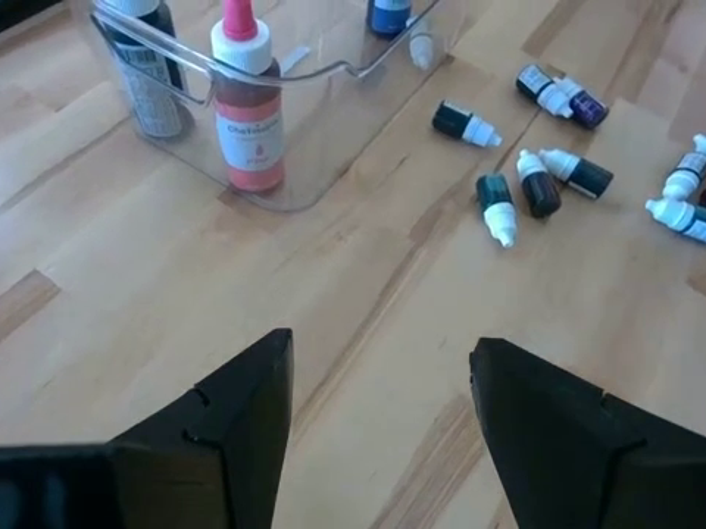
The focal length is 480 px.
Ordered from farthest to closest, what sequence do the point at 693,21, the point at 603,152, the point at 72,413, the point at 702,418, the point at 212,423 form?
the point at 693,21
the point at 603,152
the point at 702,418
the point at 72,413
the point at 212,423

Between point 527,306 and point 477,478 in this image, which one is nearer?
point 477,478

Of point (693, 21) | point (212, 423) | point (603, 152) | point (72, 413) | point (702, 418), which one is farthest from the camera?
point (693, 21)

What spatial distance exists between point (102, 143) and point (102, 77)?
64mm

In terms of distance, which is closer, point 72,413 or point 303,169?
point 72,413

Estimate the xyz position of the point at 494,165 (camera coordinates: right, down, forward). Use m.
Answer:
(0.096, -0.067, 0.325)

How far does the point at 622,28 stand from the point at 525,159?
0.723 ft

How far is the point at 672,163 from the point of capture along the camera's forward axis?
1.126 feet

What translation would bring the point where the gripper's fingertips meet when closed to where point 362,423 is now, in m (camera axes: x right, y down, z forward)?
(-0.003, 0.057, 0.121)

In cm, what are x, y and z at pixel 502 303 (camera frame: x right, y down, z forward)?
(8.4, 2.2, 27.2)

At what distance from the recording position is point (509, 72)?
1.239ft

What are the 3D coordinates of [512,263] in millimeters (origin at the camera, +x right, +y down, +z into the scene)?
(95, 0, 286)

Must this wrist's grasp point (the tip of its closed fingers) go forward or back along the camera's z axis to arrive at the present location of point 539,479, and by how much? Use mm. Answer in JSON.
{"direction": "back", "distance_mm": 32}

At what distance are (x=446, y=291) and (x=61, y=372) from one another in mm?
204

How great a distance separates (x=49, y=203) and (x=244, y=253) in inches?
4.78

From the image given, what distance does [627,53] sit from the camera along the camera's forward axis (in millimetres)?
406

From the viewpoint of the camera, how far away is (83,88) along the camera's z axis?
32.5cm

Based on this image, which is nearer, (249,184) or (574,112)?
(249,184)

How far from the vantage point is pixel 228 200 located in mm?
290

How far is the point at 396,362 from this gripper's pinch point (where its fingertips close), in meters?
0.143

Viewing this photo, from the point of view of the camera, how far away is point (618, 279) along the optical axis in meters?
0.287

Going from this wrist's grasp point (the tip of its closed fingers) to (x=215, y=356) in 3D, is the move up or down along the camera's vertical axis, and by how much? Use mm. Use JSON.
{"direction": "down", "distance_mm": 27}

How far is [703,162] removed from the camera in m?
0.321

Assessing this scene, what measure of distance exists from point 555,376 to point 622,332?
0.727ft

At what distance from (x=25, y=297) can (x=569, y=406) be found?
0.270 metres

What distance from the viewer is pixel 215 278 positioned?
262mm

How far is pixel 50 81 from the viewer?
32.6 centimetres
